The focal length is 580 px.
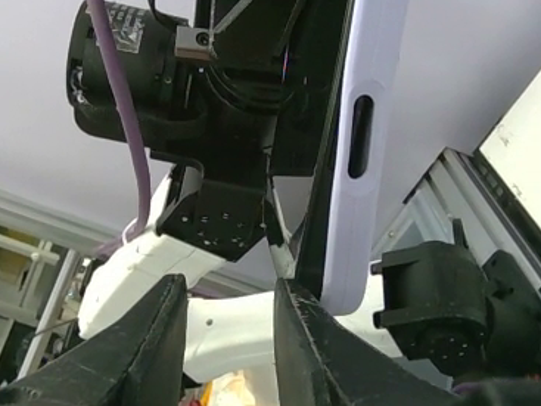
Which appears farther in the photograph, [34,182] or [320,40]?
[34,182]

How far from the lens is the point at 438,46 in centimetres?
65.4

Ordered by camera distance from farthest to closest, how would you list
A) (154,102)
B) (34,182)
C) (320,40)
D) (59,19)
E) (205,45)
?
(34,182)
(59,19)
(154,102)
(205,45)
(320,40)

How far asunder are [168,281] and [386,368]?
0.065 metres

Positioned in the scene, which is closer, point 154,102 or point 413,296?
point 154,102

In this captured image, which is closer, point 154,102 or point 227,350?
point 154,102

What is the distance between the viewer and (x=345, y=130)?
0.437 feet

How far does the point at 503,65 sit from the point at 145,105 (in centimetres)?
51.4

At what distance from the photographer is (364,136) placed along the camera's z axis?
0.446 ft

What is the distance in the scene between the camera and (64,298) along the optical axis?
0.788 meters

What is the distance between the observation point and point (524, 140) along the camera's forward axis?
0.606m

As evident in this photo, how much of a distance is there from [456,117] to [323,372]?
66.6 centimetres

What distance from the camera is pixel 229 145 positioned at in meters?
0.320

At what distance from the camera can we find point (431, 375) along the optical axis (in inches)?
23.33

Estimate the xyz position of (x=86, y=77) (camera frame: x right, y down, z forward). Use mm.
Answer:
(-89, -60, 276)

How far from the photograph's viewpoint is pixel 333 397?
7.3cm

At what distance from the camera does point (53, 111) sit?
0.637 meters

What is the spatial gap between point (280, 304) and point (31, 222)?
639 mm

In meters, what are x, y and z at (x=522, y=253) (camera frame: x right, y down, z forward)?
(0.235, 0.047, 0.550)

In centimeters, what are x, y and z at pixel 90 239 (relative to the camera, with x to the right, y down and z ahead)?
(-22.4, 4.6, 71.2)

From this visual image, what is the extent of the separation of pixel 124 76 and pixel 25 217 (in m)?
0.489

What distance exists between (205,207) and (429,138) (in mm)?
454

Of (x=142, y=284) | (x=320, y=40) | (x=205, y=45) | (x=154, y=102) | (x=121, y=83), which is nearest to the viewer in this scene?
(x=320, y=40)
